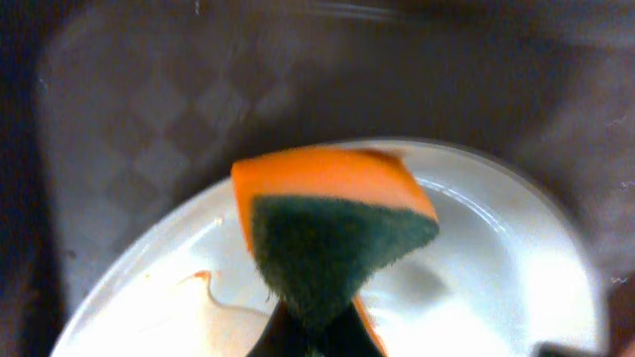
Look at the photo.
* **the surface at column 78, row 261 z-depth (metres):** 0.10
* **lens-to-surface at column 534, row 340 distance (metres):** 0.14
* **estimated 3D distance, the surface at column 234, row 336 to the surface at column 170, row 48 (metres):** 0.10
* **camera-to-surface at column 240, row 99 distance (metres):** 0.10
